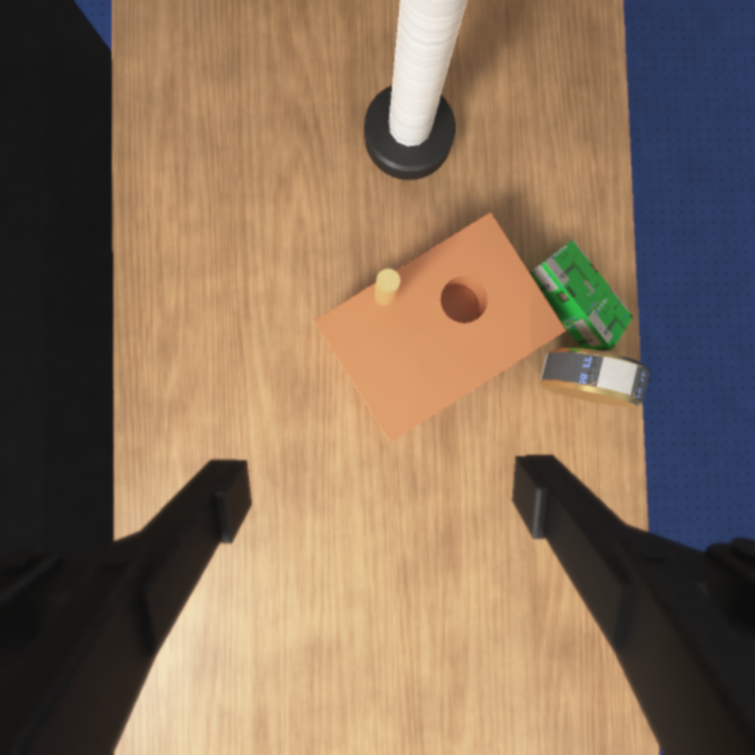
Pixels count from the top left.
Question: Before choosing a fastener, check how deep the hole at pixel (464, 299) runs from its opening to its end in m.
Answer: 0.028

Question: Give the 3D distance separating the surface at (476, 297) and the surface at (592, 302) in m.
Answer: 0.107

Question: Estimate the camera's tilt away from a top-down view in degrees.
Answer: 3

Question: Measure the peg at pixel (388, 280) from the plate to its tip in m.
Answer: 0.052

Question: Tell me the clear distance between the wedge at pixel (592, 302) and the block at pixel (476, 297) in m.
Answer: 0.014

